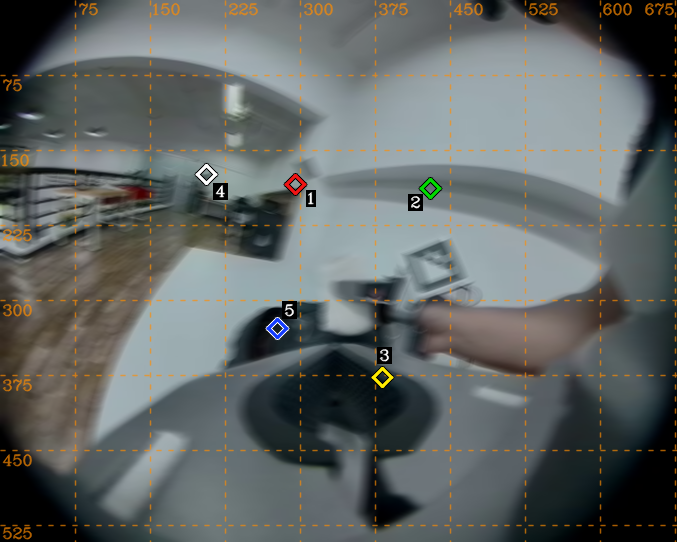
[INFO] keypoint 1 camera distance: 221.9 cm
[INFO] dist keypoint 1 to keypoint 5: 240.6 cm
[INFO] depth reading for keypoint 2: 76.1 cm
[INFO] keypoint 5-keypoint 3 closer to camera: Keypoint 3
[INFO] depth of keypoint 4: 386.2 cm
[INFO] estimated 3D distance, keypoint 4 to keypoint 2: 612.9 cm
